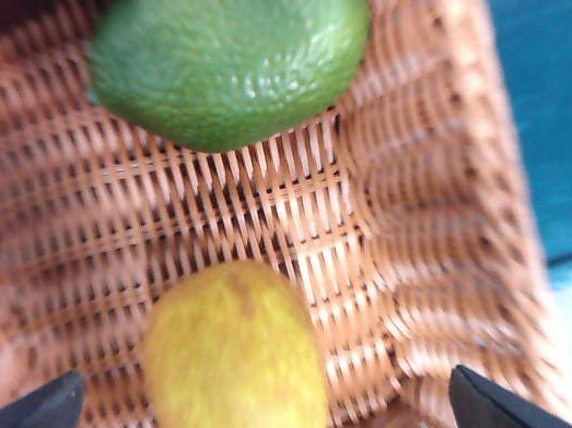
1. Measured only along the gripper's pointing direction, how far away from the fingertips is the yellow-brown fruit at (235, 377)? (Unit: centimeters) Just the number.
1.7
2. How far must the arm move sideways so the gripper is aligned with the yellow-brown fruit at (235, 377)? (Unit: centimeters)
1.0 left
